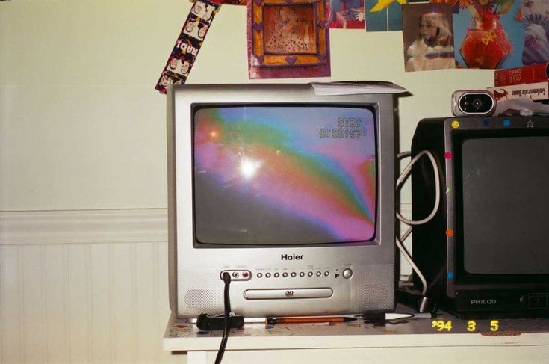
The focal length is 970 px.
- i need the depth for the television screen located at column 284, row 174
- 1.43 meters from the camera.
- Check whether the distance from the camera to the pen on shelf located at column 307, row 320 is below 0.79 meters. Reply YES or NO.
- NO.
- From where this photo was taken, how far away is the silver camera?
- The camera is 1.45 meters from the silver camera.
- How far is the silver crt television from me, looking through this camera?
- It's about 1.43 meters away.
